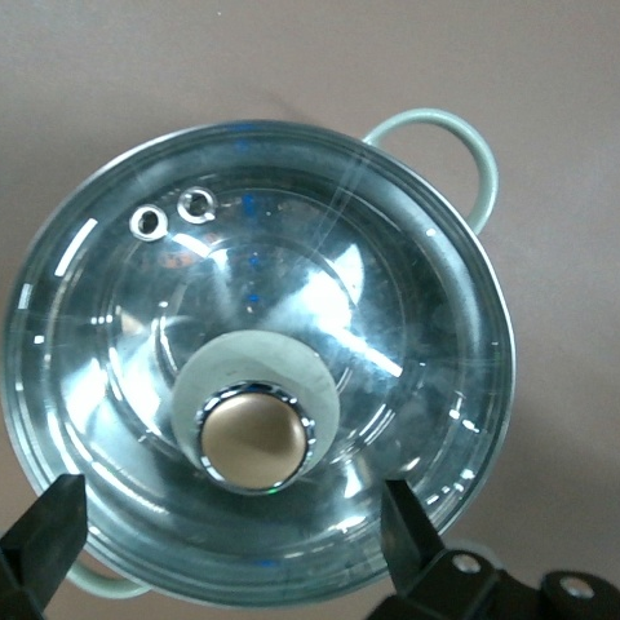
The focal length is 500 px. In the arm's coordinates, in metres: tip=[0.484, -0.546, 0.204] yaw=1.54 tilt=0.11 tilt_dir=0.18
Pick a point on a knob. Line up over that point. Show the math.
Knob: pixel (257, 437)
Spot straight below the gripper: (236, 482)
Error right in the picture: about 0.008 m
Error up in the picture: about 0.017 m
Picture right, in the arm's axes = (cos(yaw), sin(yaw)) = (cos(1.54), sin(1.54)) = (0.031, 1.000)
Picture up, in the arm's axes = (-sin(yaw), cos(yaw)) = (-1.000, 0.031)
Move = error right * picture right + error up * picture up = 0.008 * (0.031, 1.000) + 0.017 * (-1.000, 0.031) = (-0.017, 0.009) m
Target = tip + move = (0.484, -0.546) + (-0.017, 0.009) = (0.467, -0.537) m
Length of the move = sqrt((-0.017)^2 + 0.009^2) = 0.019 m
Lined up before moving (within 0.02 m)? 0.019 < 0.02, so yes
